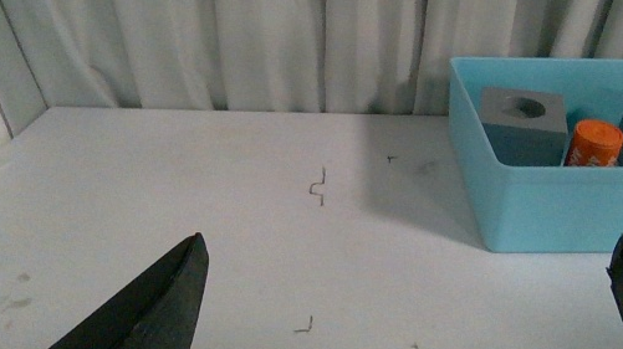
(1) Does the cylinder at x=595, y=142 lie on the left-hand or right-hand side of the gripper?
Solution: Right.
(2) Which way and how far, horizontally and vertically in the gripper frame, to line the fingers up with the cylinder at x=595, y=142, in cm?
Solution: 22.9 centimeters right; 17.9 centimeters down.
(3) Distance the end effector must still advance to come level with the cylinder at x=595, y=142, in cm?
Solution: About 34.0 centimeters.
